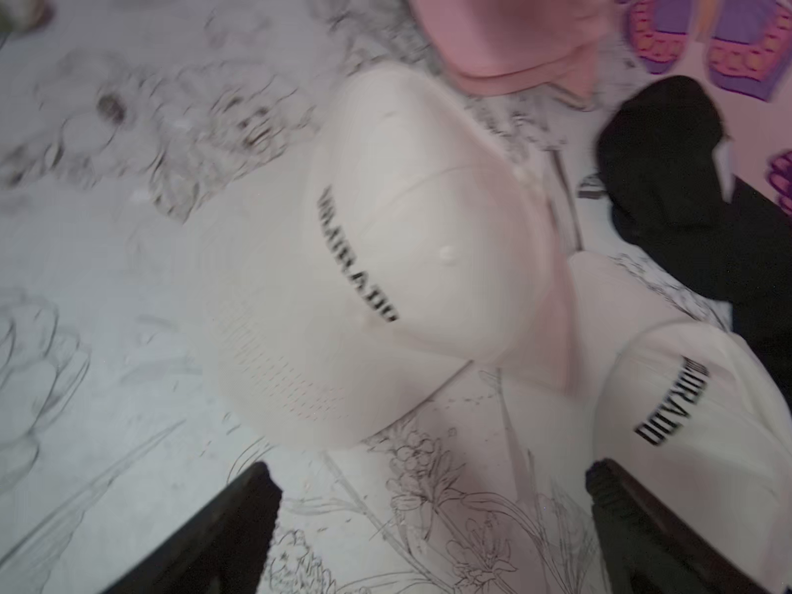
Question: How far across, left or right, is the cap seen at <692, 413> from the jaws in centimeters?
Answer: right: 17.1 cm

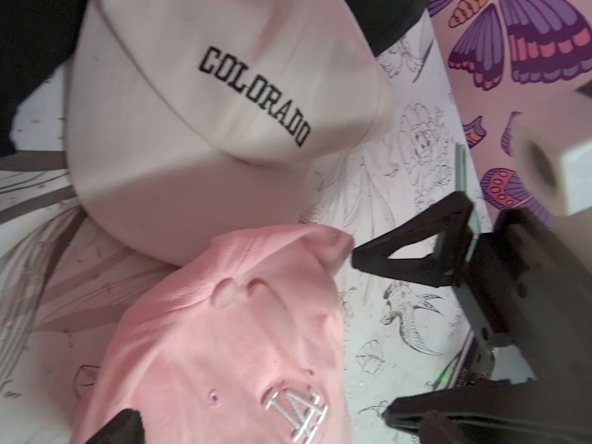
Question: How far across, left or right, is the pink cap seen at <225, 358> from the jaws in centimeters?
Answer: left: 3.4 cm

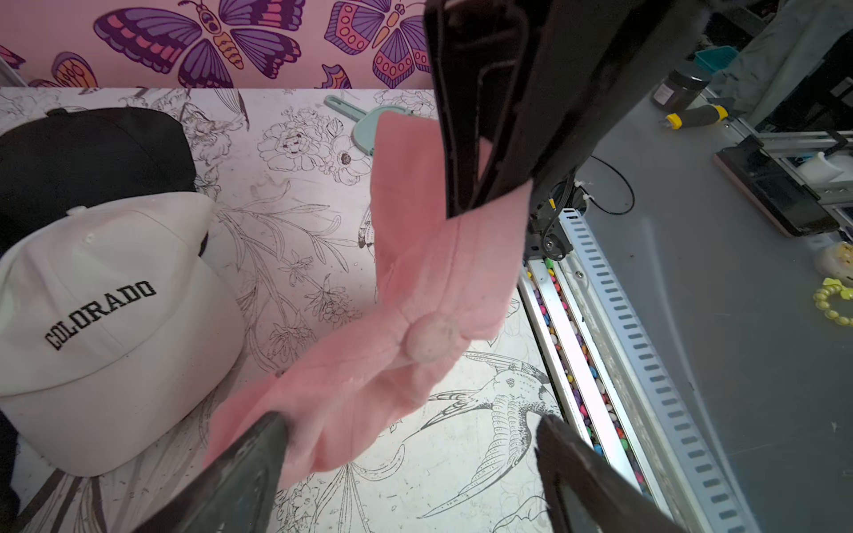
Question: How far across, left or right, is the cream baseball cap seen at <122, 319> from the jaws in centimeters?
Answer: left: 25.5 cm

